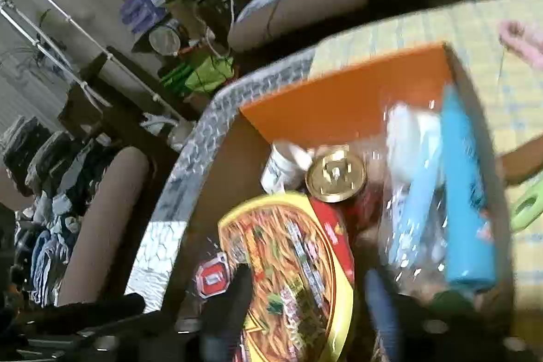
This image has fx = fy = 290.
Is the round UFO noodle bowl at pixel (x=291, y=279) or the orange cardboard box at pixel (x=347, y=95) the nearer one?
The round UFO noodle bowl.
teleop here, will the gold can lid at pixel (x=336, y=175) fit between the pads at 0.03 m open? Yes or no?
No.
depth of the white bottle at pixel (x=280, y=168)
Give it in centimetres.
Roughly 28.8 cm.
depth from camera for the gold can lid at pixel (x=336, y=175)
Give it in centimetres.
Roughly 22.3 cm.
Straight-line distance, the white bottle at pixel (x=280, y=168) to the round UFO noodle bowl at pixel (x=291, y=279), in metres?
Roughly 0.146 m.
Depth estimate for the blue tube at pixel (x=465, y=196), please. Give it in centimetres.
Roughly 16.1 cm.
